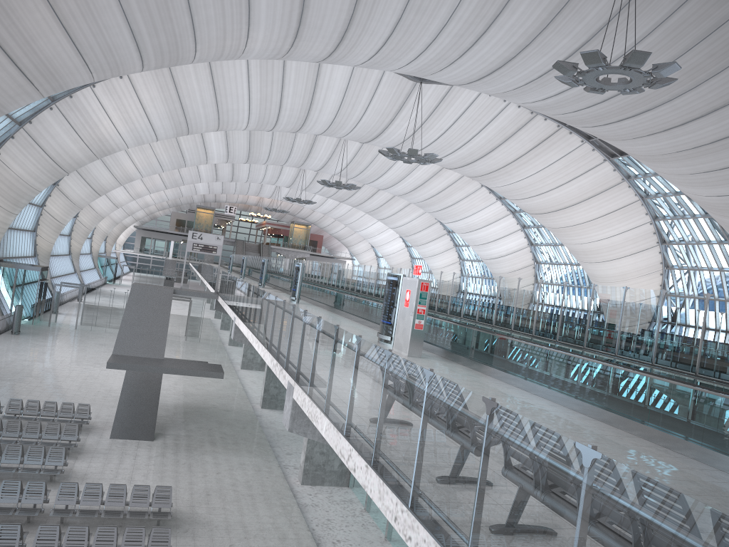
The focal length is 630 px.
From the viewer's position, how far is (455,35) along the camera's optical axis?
26.2m

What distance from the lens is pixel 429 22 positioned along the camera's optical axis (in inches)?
996

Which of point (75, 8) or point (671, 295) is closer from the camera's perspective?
point (671, 295)

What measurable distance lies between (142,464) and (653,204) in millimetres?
40093

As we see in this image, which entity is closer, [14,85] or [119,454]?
[119,454]

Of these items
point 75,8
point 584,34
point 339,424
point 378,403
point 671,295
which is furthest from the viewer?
point 584,34

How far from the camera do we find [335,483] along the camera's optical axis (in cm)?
2013

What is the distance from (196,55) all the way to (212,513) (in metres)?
18.6

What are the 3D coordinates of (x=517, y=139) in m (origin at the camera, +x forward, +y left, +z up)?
(44.04, -10.70, 9.36)

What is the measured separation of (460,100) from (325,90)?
28.8 feet

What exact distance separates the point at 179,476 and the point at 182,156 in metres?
44.5

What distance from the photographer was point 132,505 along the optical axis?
15061 mm

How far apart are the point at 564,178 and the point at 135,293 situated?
32894mm

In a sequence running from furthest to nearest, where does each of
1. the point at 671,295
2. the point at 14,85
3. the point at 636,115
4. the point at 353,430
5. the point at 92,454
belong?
1. the point at 636,115
2. the point at 14,85
3. the point at 92,454
4. the point at 671,295
5. the point at 353,430

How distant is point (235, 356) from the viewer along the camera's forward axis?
43765 mm

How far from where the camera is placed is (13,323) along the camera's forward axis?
3900 cm

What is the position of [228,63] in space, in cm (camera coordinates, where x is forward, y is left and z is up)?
(3701, 795, 1233)

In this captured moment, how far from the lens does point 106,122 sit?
126 feet

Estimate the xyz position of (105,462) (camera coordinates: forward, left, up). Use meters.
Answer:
(19.03, 7.82, -5.70)

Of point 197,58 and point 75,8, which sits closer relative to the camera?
point 75,8

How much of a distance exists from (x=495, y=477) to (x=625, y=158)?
43.8 metres

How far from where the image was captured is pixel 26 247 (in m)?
53.0

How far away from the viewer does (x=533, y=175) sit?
47288mm
